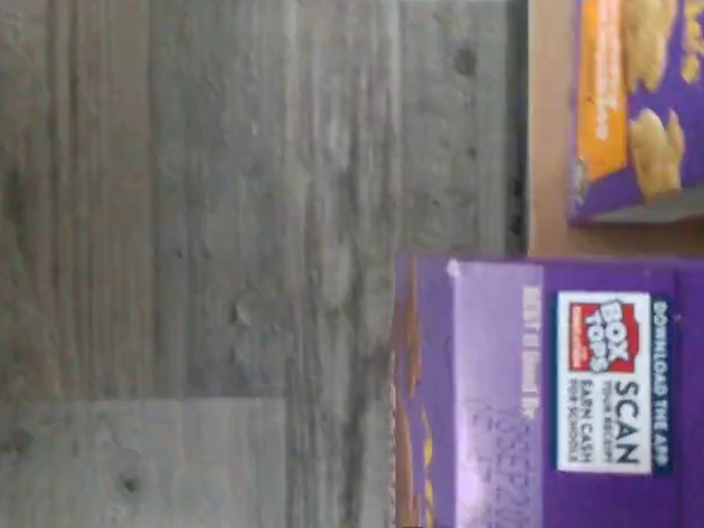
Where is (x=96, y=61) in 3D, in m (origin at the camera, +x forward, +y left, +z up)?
(0.457, 0.158, 0.125)

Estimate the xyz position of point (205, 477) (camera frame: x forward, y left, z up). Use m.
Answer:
(0.449, 0.091, -0.133)

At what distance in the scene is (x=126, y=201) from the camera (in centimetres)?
45.4

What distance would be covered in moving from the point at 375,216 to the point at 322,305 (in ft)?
0.22

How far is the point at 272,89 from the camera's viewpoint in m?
0.46

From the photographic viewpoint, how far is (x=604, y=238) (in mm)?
388

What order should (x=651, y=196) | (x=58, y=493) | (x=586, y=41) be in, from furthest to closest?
(x=58, y=493)
(x=586, y=41)
(x=651, y=196)

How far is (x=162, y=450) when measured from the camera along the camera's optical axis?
1.474ft

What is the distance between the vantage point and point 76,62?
45.7 centimetres

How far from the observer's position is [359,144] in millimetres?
458

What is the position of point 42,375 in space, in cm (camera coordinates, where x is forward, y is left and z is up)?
(45.0, 19.0, -6.9)

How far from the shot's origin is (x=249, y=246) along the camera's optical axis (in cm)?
45.5

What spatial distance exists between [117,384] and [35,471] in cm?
7.2

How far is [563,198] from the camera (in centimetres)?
38.8

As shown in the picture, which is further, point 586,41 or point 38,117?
point 38,117

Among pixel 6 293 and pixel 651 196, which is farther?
pixel 6 293

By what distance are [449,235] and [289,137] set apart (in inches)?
4.68

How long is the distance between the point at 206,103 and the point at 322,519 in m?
0.27

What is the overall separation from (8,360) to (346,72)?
275 mm

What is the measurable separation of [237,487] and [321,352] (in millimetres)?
99

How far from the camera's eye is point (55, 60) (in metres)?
0.46

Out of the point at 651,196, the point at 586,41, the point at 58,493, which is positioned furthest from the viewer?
the point at 58,493

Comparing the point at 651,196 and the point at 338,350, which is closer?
the point at 651,196
